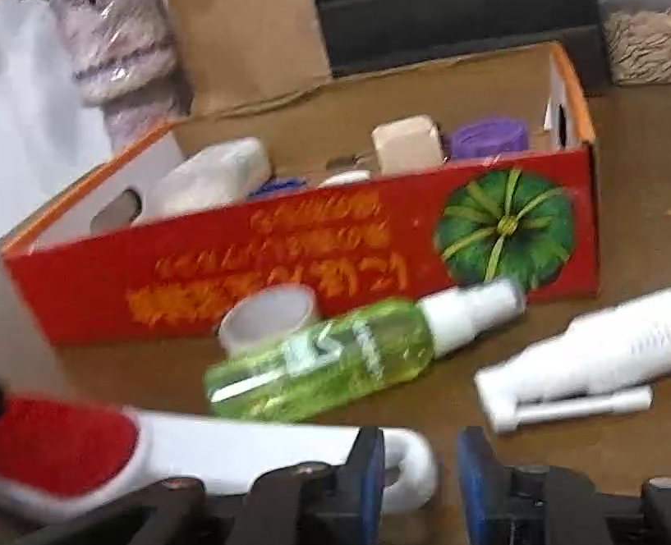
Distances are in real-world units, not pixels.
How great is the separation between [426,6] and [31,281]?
1.301 feet

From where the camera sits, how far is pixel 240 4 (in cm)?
61.0

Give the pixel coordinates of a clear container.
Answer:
[652, 16]

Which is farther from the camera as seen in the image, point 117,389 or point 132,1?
point 132,1

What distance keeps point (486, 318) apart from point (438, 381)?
0.103 ft

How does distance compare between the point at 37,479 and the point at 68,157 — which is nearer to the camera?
the point at 37,479

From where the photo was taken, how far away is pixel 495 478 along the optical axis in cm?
10.2

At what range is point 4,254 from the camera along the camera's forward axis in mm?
332

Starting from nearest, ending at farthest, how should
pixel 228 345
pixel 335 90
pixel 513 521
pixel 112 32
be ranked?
pixel 513 521, pixel 228 345, pixel 335 90, pixel 112 32

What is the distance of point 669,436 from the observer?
0.569 feet

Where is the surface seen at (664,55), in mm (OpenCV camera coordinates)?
(286, -199, 464)

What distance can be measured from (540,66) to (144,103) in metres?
0.470

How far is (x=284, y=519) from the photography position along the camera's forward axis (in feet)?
0.258

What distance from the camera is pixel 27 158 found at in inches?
36.81

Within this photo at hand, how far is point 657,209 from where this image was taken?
0.972ft

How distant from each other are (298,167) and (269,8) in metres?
0.215

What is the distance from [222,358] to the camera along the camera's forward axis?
295 millimetres

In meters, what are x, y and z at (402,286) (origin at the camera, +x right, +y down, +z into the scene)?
(0.029, 0.006, 0.269)
